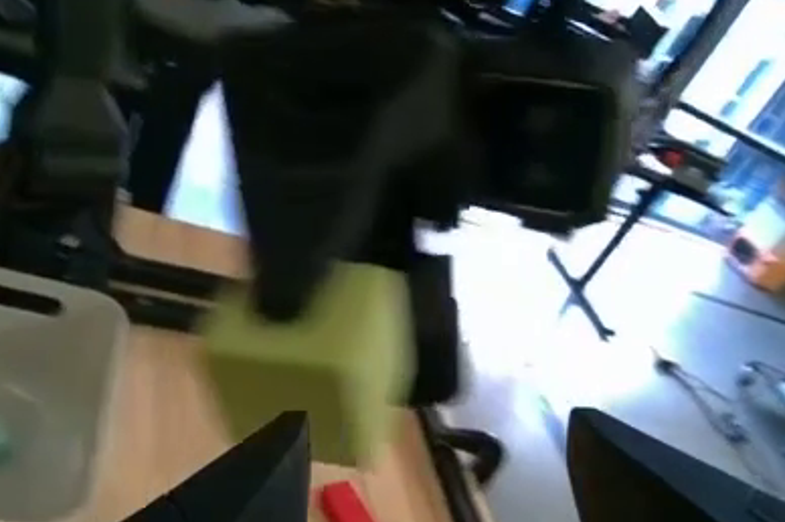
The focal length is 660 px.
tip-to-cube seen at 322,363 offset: Left 2.2cm; up 0.8cm; forward 1.1cm
